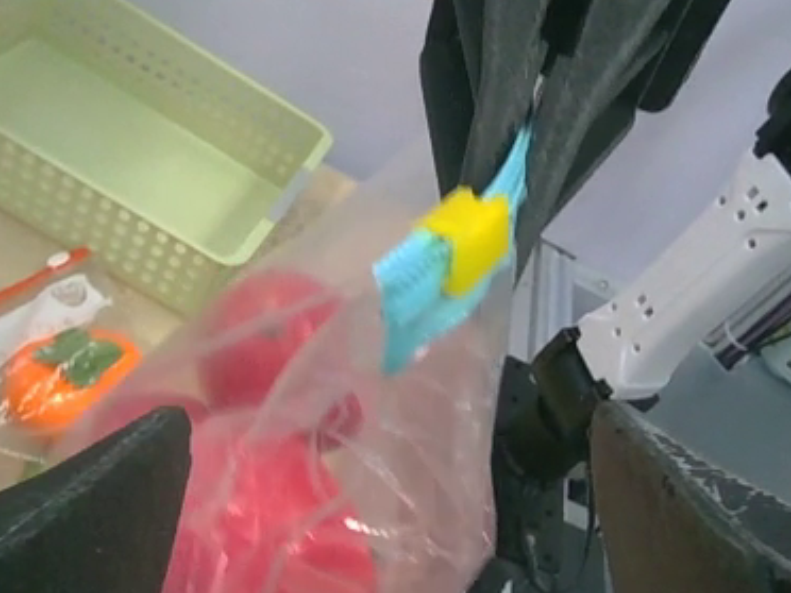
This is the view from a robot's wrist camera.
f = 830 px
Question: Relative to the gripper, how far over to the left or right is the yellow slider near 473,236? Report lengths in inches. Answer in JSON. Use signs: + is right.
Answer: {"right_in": 0.5}

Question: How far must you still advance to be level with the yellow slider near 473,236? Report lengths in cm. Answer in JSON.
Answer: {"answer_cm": 0.6}

